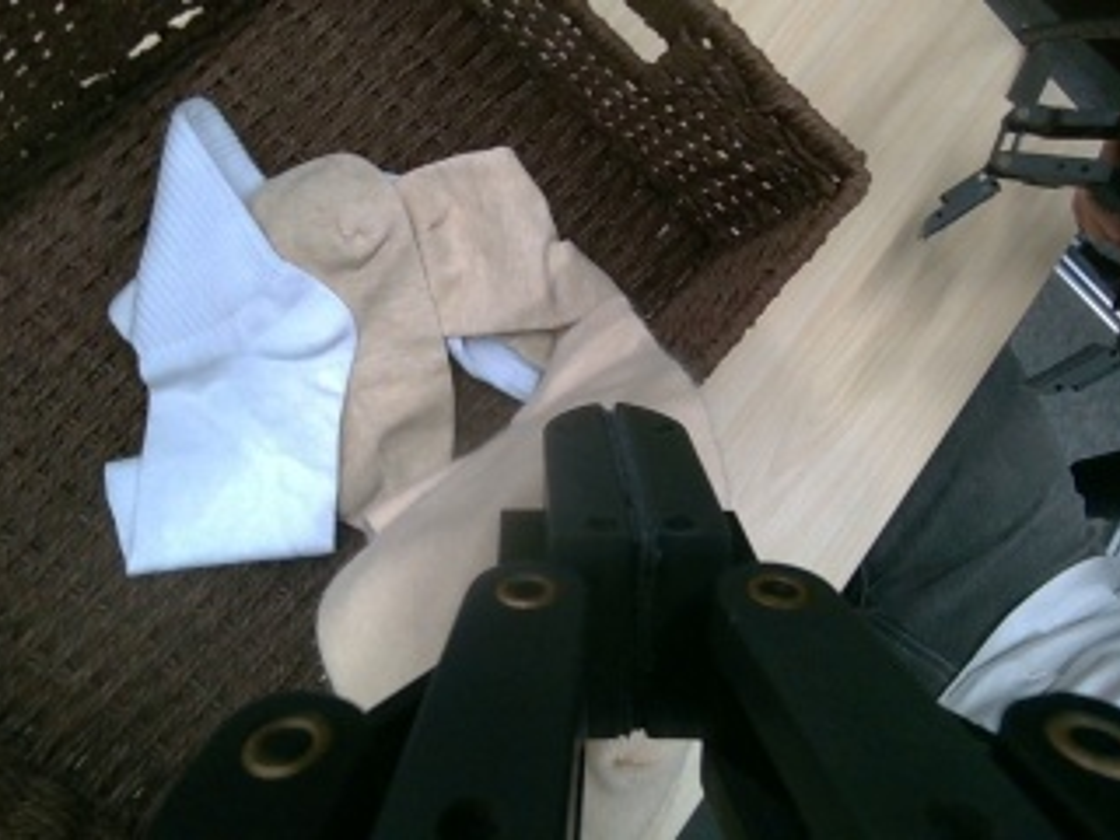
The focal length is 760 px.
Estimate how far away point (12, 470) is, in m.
0.303
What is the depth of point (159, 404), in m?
0.313
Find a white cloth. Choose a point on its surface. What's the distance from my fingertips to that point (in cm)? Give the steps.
Where the fingertips would meet: at (600, 471), depth: about 11.4 cm
White cloth: at (239, 330), depth: about 31.5 cm
Forward = object depth - fingertip depth = 31.5 - 11.4 = 20.1 cm
Right of the fingertips: about -13.3 cm
Down from the fingertips: about -4.5 cm
Straight-line distance = sqrt(forward^2 + right^2 + down^2) = sqrt(20.1^2 + (-13.3)^2 + (-4.5)^2) = 24.5 cm
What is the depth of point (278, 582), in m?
0.326
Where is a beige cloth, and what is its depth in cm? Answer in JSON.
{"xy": [491, 246], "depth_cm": 34.1}
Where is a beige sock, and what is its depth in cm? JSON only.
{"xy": [327, 208], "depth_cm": 31.5}
